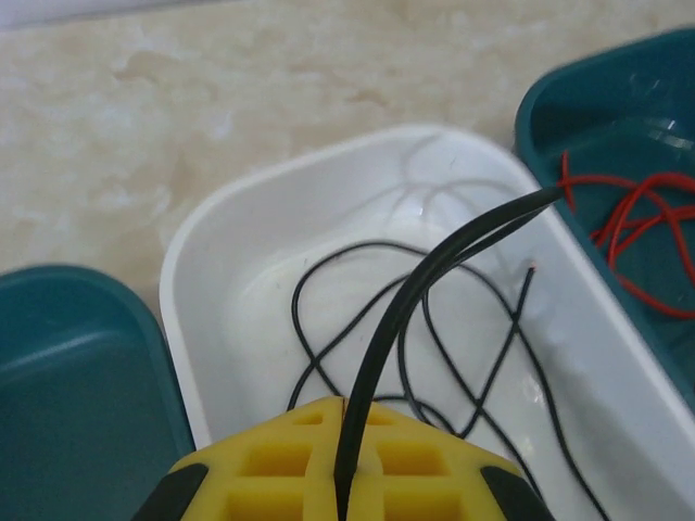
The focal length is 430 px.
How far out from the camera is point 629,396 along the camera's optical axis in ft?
0.55

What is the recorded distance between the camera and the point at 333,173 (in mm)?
198

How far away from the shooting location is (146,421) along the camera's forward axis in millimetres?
204

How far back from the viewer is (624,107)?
25.5cm

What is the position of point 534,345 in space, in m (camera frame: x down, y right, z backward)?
(0.041, 0.097, -0.213)

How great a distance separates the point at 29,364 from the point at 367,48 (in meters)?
0.28

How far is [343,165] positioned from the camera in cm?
19.7

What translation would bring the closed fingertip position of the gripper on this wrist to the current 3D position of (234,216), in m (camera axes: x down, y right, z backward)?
(-0.055, -0.048, -0.095)

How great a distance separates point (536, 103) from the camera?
20.7 cm

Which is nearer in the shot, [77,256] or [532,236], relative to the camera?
[532,236]

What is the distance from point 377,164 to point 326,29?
0.531ft

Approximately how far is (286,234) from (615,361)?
157 mm

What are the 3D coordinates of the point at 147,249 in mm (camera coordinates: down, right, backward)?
(-8, -109, -241)

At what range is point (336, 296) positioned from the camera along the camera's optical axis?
229 mm

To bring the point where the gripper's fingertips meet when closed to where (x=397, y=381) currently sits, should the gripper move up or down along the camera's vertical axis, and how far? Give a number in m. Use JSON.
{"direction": "down", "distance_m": 0.024}

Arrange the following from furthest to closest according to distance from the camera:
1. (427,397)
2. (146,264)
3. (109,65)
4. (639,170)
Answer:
1. (109,65)
2. (639,170)
3. (146,264)
4. (427,397)

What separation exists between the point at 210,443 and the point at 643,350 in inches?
6.32

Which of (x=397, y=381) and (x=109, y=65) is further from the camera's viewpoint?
(x=109, y=65)

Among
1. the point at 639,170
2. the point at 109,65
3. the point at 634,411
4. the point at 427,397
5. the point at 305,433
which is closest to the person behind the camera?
the point at 305,433

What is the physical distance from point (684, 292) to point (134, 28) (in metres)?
0.39

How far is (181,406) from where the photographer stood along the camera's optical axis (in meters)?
0.15

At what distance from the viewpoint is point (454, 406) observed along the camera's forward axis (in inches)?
8.23

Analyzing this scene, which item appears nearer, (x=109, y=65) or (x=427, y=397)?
(x=427, y=397)

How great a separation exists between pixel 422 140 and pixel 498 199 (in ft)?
0.15

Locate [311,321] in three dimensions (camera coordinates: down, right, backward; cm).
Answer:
(3.0, -1.5, -22.4)

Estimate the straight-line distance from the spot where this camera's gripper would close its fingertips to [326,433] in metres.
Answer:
0.02

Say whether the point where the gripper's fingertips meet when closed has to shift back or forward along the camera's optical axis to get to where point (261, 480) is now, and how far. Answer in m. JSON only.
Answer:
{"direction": "back", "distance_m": 0.034}
